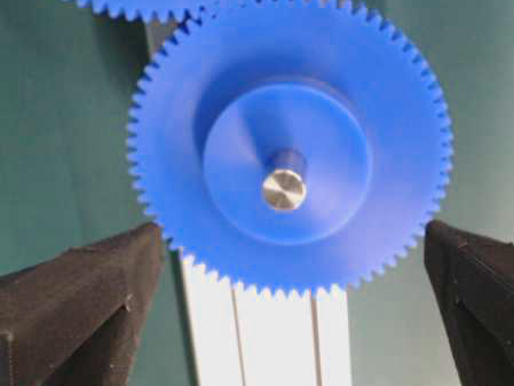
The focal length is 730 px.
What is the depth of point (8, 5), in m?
0.269
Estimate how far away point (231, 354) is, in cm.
29.7
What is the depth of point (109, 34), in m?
0.272
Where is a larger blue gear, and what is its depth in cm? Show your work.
Position in the image: (315, 78)
Endpoints: (129, 123), (450, 160)
Size in the image = sqrt((450 - 129)^2 + (160 - 123)^2) = 323 px
True size: about 9.2 cm
Depth = focal length * true size / size in the image = 730 * 9.2 / 323 = 20.8 cm
